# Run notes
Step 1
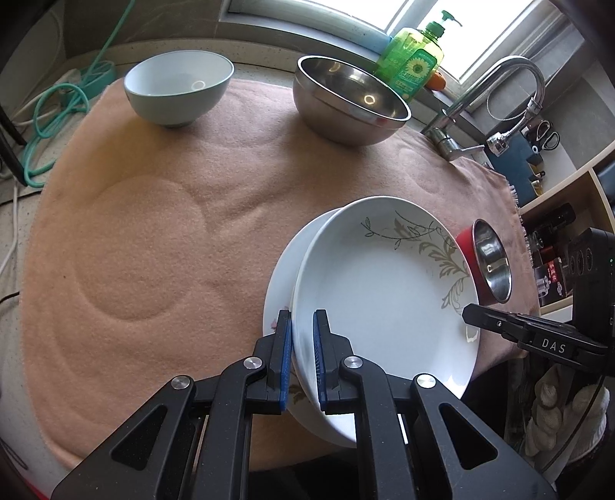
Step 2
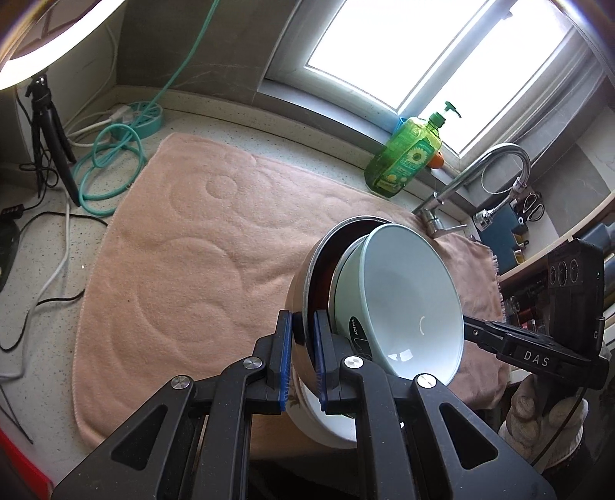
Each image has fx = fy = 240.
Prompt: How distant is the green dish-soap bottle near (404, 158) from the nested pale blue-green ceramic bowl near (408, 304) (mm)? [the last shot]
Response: about 391 mm

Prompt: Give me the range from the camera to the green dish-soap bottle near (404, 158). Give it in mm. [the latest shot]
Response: about 438 mm

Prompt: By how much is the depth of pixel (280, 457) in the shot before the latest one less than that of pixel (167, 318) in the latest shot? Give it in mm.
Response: 78 mm

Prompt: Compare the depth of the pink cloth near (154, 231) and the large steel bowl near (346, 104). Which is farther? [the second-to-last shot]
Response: the large steel bowl

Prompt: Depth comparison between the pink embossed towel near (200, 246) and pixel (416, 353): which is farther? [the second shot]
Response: the pink embossed towel near (200, 246)

